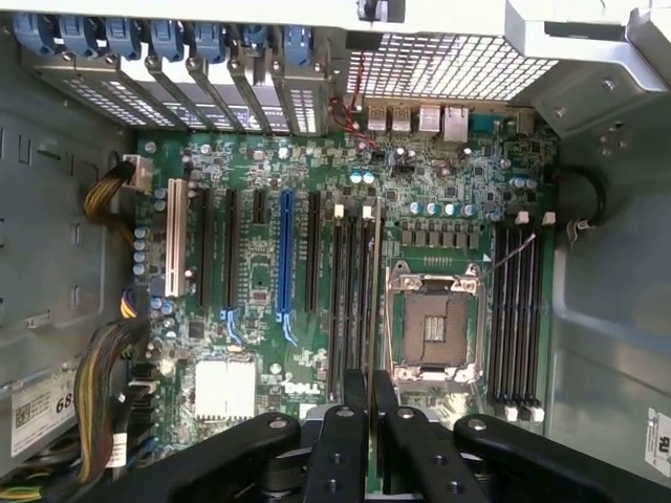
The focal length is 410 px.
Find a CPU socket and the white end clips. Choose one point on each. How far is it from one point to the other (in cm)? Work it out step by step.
CPU socket: pixel (432, 324), depth: about 31.8 cm
White end clips: pixel (368, 212), depth: about 29.8 cm
Gap across the image: about 9.8 cm
Depth gap = 31.8 - 29.8 = 2.0 cm
Total distance = sqrt(gap across the image^2 + depth gap^2) = sqrt(9.8^2 + 2.0^2) = 10.0 cm
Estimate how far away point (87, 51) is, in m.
0.20
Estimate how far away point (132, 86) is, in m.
0.22
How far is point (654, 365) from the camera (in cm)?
22.0
